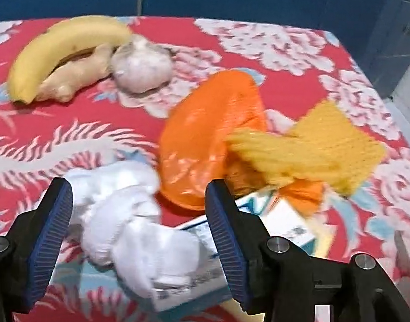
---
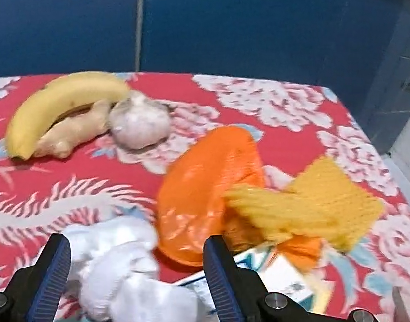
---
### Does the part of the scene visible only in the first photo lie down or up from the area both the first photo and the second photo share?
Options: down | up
down

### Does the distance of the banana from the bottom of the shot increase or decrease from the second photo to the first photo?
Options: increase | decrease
increase

